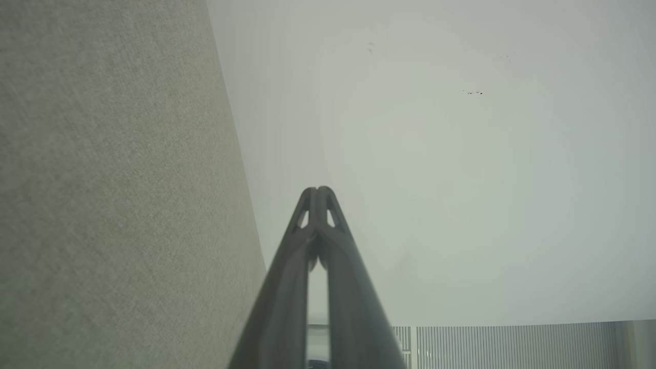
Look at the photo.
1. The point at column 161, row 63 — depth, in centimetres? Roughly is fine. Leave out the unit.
21
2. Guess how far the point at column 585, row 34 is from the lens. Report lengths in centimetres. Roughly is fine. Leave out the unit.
49
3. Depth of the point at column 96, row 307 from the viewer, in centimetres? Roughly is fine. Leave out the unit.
15
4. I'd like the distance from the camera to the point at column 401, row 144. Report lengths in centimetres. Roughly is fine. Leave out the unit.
66
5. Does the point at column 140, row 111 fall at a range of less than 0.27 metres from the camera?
Yes.
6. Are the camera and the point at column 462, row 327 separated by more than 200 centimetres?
No.
